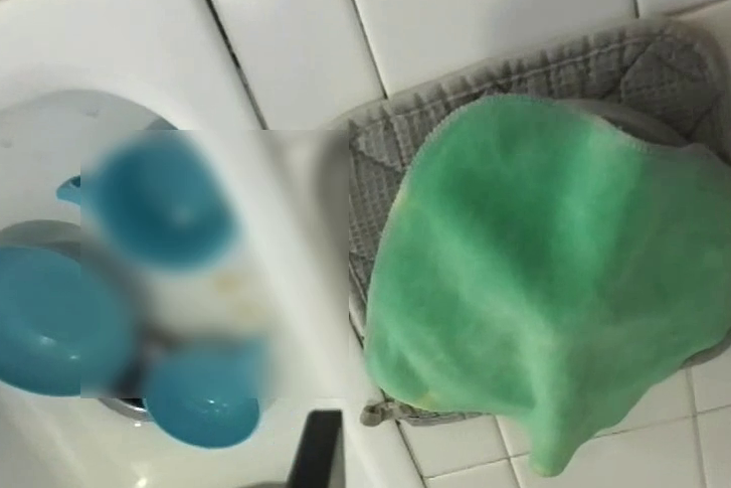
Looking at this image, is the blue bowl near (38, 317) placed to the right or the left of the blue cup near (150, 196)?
left

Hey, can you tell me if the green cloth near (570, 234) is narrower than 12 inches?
yes

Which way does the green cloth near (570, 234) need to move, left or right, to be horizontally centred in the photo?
left

